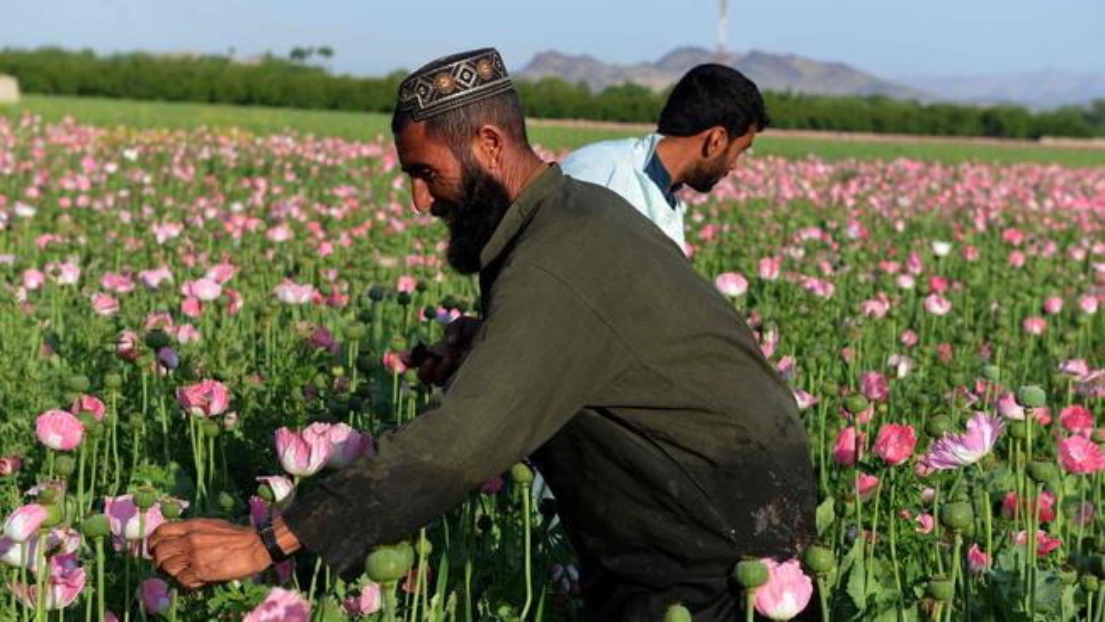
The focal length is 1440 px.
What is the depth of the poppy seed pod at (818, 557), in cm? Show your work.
Endpoints: (803, 559), (835, 559)
Real size ≈ 4.6 cm
Apparent size = 835 − 803 = 32 px
Distance from the camera = focal length × real size / apparent size = 1440 × 4.6 / 32 = 207.0 cm
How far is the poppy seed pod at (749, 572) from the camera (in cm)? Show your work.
Endpoints: (733, 574), (769, 574)
Real size ≈ 4.8 cm
Apparent size = 769 − 733 = 36 px
Distance from the camera = focal length × real size / apparent size = 1440 × 4.8 / 36 = 192.0 cm
